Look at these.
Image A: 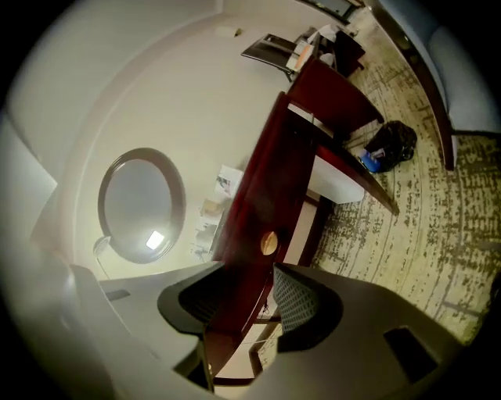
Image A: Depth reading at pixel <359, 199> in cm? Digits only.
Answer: 59.6
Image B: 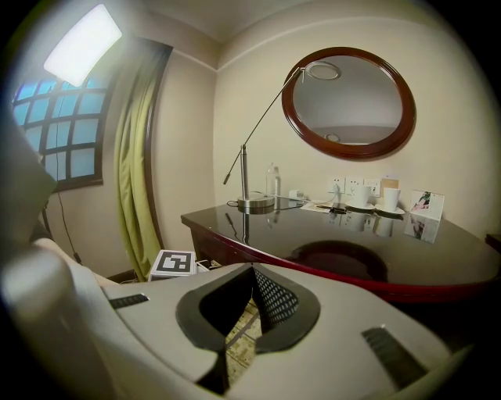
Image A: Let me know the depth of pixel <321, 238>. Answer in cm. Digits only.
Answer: 80.5
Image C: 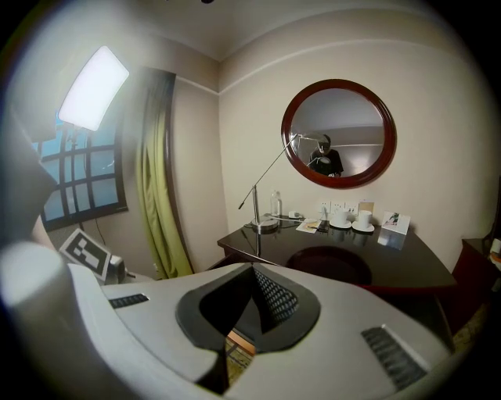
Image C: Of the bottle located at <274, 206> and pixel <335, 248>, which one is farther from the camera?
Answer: bottle located at <274, 206>
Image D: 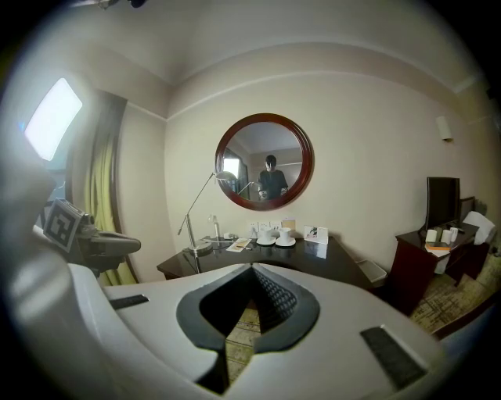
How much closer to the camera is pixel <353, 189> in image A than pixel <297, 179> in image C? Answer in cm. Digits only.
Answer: 32.5
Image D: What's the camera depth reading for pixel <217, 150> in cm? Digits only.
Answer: 100.2
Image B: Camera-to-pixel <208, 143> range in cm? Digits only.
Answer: 107.4
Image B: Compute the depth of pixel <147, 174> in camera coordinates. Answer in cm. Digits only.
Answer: 68.5
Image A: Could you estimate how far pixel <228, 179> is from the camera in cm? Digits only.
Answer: 64.9
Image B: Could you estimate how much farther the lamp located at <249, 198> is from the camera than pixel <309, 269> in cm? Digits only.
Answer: 38.7
